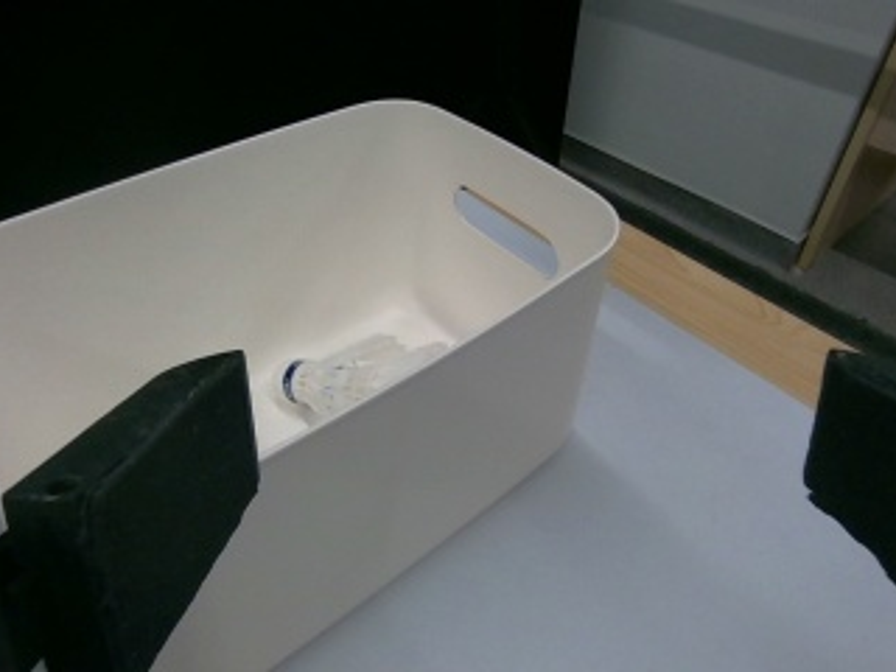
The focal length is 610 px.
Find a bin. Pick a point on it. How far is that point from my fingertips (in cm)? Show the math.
Where the fingertips would meet: pixel (525, 371), depth ≈ 11.2 cm
Bin: pixel (368, 222), depth ≈ 37.9 cm
Ahead = object depth - fingertip depth = 37.9 - 11.2 = 26.7 cm
Right of the fingertips ≈ -7.7 cm
Down from the fingertips ≈ -7.7 cm
Total distance = √(ahead² + right² + down²) = √(26.7² + (-7.7)² + (-7.7)²) = 28.8 cm
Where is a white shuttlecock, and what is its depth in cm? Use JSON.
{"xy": [329, 385], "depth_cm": 33.8}
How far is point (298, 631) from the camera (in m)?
0.253
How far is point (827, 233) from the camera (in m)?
1.432
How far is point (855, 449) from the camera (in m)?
0.083
